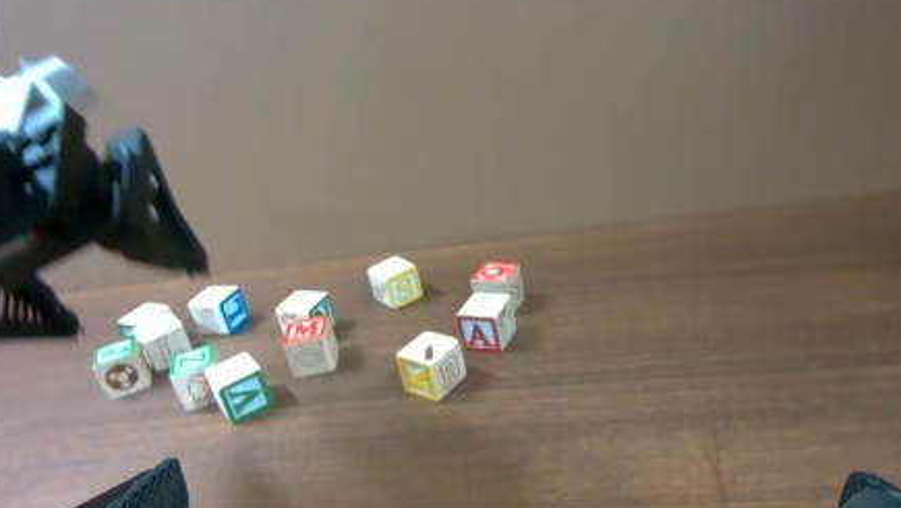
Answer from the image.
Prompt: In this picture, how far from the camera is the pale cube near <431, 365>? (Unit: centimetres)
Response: About 41 cm

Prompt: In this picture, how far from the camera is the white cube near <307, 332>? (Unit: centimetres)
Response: About 47 cm

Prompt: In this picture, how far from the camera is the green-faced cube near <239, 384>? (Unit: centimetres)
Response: About 43 cm

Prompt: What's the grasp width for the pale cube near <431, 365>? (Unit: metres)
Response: About 0.05 m

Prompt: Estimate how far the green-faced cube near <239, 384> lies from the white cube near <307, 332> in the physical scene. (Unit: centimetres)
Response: About 6 cm

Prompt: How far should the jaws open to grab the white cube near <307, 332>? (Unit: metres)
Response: About 0.04 m

